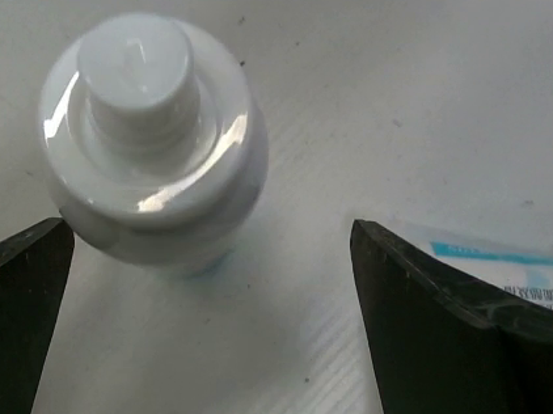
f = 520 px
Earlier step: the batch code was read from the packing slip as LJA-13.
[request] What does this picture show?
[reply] A glossy white bottle with a rounded cap stands on a pale surface between two dark gripper fingers, with part of a white and blue packet at the right.
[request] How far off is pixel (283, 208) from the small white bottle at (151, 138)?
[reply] 15.0 centimetres.
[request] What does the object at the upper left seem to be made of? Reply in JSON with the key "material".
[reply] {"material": "plastic"}
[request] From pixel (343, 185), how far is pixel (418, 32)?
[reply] 8.3 centimetres.
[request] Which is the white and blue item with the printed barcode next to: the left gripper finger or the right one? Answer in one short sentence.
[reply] It is next to the right gripper finger.
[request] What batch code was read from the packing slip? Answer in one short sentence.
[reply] The batch code was LJA-13.
